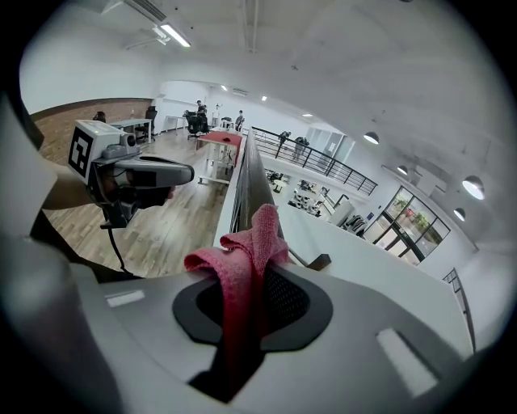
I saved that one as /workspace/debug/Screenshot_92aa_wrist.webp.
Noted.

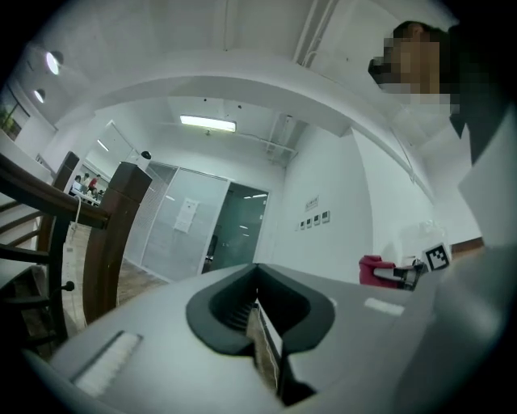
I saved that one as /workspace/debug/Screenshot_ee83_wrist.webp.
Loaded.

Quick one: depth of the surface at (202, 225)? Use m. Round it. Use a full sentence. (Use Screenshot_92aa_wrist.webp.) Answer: The estimated depth of the surface at (202, 225) from the camera is 1.2m.
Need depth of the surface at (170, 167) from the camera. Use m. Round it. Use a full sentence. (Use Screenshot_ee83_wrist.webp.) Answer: The camera is separated from the surface at (170, 167) by 2.3m.
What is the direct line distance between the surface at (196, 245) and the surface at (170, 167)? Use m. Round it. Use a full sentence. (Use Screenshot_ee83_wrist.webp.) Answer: A string stretched from the surface at (196, 245) to the surface at (170, 167) would measure 1.7m.
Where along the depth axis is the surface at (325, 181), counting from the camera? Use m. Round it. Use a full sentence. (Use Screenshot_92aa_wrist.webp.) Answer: The camera sees the surface at (325, 181) at a depth of 4.5m.
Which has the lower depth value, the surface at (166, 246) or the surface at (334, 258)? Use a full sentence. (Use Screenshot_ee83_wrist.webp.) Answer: From the camera's viewpoint, the closer of the surface at (166, 246) and the surface at (334, 258) is the surface at (334, 258).
